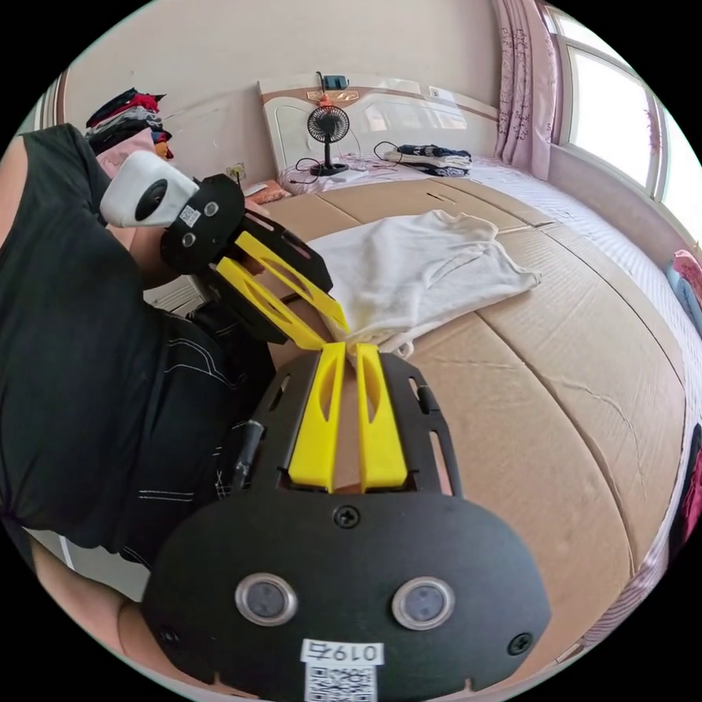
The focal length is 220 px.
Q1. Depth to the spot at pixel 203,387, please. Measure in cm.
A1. 33.2cm.

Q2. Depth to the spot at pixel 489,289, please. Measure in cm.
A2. 36.7cm.

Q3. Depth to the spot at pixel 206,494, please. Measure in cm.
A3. 25.9cm.

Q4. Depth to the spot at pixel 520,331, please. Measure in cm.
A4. 33.7cm.

